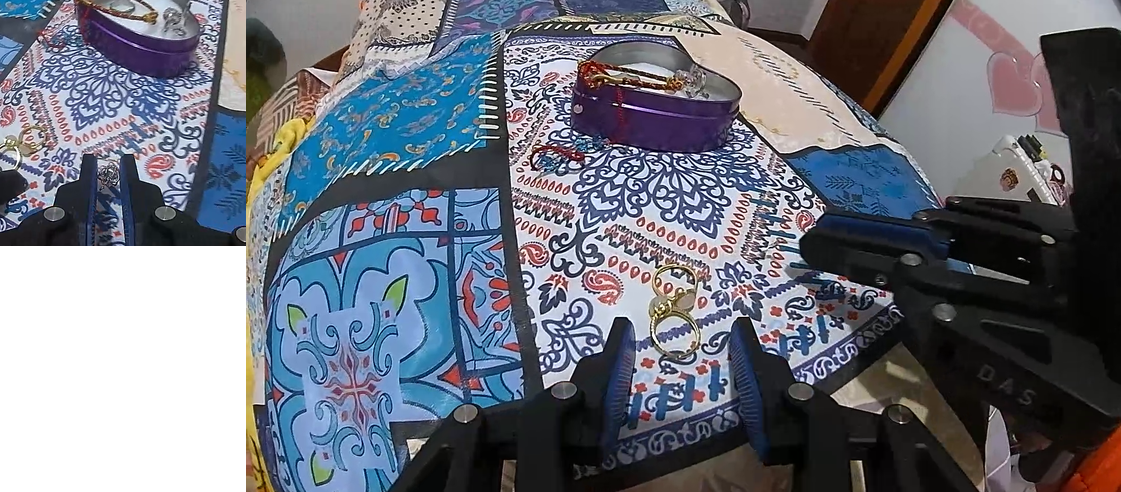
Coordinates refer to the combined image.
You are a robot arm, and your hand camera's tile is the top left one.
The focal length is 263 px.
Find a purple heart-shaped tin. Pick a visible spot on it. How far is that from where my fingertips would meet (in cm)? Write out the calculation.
Where the fingertips would meet: pixel (104, 170), depth ≈ 12.9 cm
Purple heart-shaped tin: pixel (139, 32), depth ≈ 17.1 cm
Forward = object depth - fingertip depth = 17.1 - 12.9 = 4.2 cm
Right of the fingertips ≈ 2.3 cm
Down from the fingertips ≈ -8.1 cm
Distance = √(forward² + right² + down²) = √(4.2² + 2.3² + (-8.1)²) = 9.4 cm
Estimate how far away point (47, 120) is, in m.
0.173
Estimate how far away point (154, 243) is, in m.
0.068
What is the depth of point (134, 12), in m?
0.208
